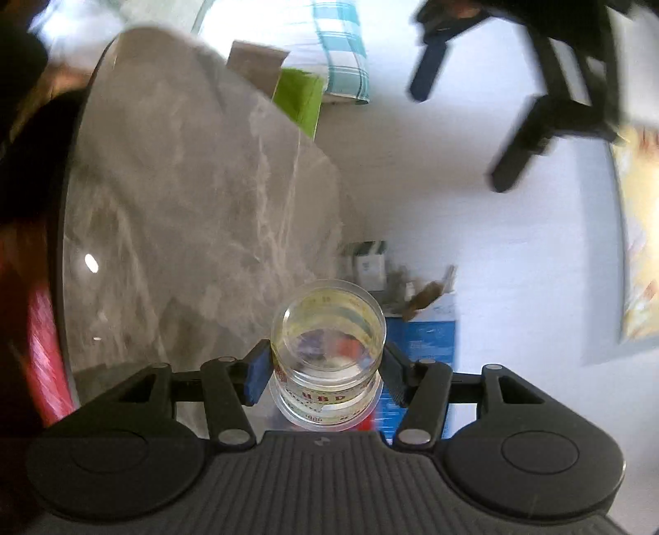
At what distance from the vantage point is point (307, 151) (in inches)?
14.55

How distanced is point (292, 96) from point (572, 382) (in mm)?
1033

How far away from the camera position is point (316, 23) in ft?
2.180

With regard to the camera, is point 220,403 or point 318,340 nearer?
point 220,403

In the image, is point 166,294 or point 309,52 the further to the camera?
point 309,52

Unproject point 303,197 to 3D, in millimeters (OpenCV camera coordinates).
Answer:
(-24, -88, 351)

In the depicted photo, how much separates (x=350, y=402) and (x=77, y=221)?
139mm

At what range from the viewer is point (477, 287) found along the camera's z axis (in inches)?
29.09

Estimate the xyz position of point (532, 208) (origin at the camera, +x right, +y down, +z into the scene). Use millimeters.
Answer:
(565, -177, 683)

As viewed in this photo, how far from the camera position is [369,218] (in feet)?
2.621

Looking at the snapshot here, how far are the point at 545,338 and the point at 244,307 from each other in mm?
844

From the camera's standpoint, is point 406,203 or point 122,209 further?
point 406,203

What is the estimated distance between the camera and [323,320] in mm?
141

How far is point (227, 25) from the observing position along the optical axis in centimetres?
65.8

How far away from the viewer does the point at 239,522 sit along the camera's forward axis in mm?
33

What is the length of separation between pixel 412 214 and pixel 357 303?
684 mm

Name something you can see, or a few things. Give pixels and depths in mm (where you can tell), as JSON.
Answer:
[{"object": "grey stone table", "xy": [173, 198], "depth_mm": 142}, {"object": "glass cup", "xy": [328, 354]}]

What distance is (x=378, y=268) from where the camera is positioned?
2.131ft
